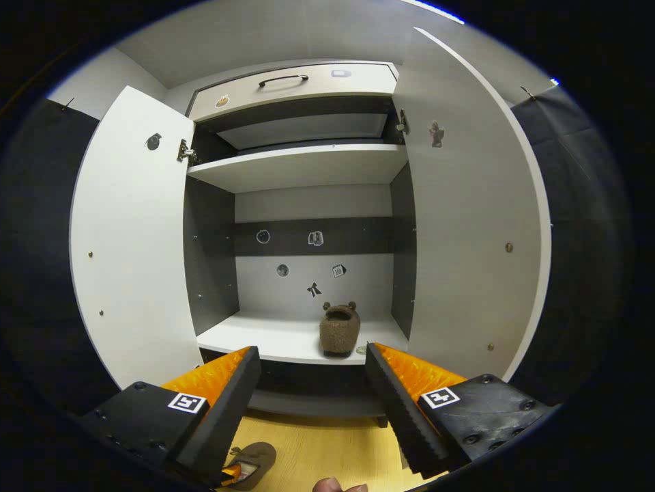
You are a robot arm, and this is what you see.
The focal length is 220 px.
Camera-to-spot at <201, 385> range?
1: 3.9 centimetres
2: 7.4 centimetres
2: 7.4 centimetres
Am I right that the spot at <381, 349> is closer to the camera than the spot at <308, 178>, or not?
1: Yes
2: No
1: Yes
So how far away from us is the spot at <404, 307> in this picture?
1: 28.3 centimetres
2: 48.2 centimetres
2: 48.2 centimetres
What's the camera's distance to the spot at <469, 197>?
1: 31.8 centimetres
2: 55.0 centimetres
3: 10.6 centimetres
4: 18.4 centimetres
4: 18.4 centimetres
